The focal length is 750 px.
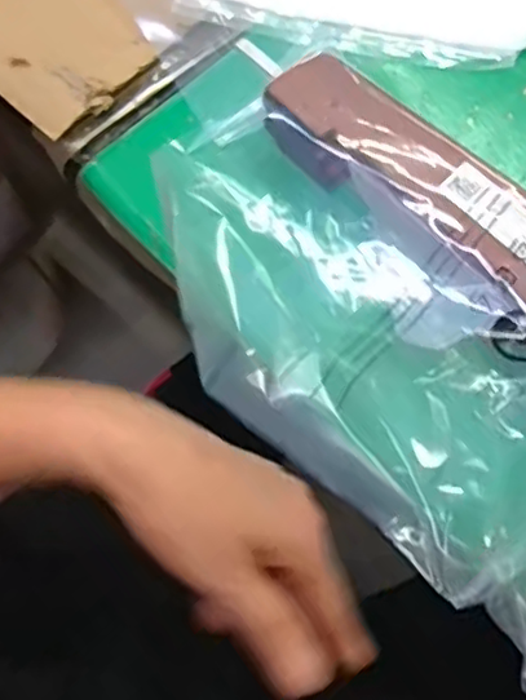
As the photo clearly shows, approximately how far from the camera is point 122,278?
3.687 feet

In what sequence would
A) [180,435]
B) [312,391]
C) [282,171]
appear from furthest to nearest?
[282,171] > [312,391] > [180,435]

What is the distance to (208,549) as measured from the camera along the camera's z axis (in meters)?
0.324

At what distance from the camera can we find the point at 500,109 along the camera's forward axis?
1.674 ft

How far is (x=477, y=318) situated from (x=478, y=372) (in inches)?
1.34

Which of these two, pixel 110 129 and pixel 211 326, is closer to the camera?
pixel 211 326

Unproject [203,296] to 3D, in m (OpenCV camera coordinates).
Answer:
(-0.035, -0.033, 0.456)

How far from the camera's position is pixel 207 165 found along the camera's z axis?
1.604 feet

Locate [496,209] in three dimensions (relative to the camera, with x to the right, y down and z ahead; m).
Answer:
(0.143, -0.085, 0.442)

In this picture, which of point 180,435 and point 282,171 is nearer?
point 180,435

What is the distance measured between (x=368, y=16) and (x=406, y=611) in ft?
1.396

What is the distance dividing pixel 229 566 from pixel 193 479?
0.037 meters

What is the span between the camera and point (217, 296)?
0.460 m

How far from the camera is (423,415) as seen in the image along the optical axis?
41.7 cm

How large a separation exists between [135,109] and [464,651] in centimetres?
42.0

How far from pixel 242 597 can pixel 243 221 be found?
0.235 metres

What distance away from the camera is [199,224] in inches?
18.64

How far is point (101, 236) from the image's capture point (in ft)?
3.614

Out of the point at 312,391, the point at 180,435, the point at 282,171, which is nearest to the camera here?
the point at 180,435

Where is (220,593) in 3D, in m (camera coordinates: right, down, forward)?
(-0.015, 0.095, 0.326)

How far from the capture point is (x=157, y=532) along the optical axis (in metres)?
0.321

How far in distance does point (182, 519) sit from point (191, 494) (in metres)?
0.010
